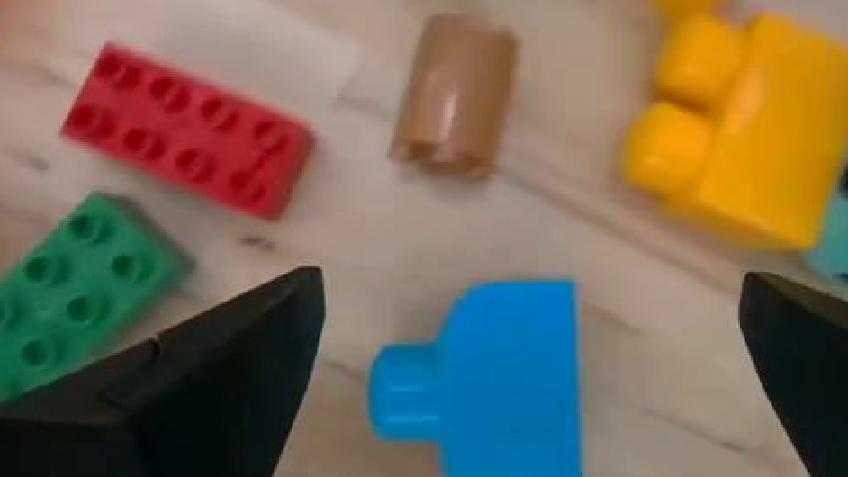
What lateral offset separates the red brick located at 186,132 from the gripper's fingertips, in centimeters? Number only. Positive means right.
-9.8

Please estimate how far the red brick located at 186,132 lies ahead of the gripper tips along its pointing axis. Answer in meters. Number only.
0.072

